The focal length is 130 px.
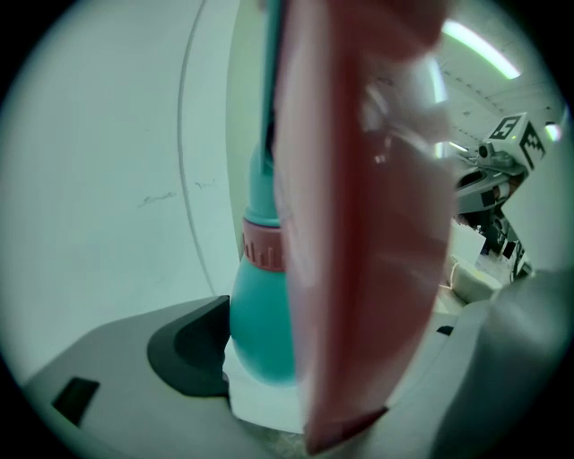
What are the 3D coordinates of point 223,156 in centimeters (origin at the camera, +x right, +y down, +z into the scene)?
(-11.5, -13.5, 21.5)

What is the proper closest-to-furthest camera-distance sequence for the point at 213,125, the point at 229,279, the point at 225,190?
1. the point at 213,125
2. the point at 225,190
3. the point at 229,279

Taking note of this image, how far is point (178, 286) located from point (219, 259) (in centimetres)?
9.6

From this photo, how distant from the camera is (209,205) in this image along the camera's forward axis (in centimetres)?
20.6

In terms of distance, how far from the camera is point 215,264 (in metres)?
0.237

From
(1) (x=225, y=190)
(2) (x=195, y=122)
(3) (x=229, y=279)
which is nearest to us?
(2) (x=195, y=122)

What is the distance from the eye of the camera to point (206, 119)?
0.512ft

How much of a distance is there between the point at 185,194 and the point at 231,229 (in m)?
0.129

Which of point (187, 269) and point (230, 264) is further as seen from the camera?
point (230, 264)

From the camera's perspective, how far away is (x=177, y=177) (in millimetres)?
141

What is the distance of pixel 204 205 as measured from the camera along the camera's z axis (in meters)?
0.195

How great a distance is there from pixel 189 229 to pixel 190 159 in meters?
0.102

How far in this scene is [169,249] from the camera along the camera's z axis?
145mm

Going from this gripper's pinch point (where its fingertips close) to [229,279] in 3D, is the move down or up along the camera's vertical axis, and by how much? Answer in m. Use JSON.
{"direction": "down", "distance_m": 0.057}

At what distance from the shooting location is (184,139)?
0.441ft

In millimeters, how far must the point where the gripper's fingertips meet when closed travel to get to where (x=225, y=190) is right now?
220

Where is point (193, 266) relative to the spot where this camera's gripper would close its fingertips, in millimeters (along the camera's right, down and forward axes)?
(-156, 4, 76)

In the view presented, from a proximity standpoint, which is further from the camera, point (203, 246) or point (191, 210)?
point (203, 246)

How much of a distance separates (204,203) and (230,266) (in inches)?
5.98

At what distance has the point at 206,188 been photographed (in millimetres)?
194

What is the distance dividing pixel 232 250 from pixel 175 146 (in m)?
0.222

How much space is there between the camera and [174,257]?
0.499 feet

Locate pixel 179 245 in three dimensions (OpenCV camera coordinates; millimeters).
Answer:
(-149, 21, 160)

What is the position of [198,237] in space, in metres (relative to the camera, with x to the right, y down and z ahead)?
(-0.140, 0.011, 0.193)
